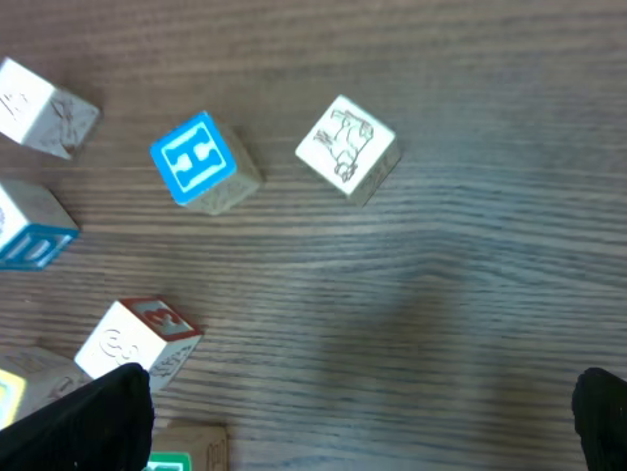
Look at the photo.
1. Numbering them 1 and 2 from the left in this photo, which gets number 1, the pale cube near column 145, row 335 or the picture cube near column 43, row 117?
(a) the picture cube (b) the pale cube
(a) the picture cube
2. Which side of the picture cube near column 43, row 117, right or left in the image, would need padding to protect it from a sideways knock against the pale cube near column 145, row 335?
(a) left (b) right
(b) right
